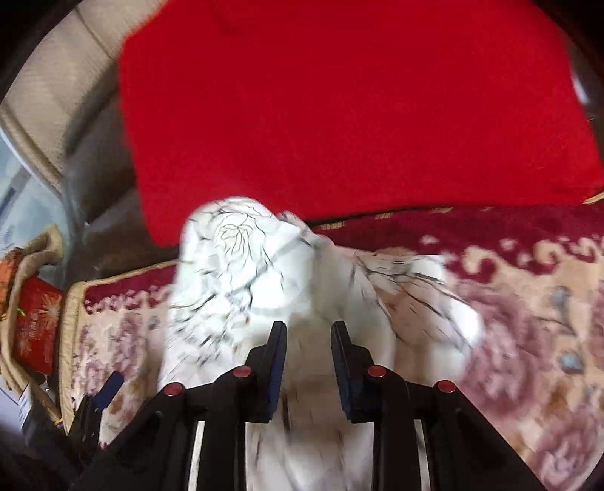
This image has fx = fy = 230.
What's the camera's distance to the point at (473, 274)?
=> 19.1 centimetres
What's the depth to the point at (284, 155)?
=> 27.8 centimetres
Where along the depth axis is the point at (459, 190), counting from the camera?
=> 24.1 centimetres
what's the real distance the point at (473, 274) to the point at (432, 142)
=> 16.3 centimetres
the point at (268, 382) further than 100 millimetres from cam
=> Nope
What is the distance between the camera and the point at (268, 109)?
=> 25.2 centimetres
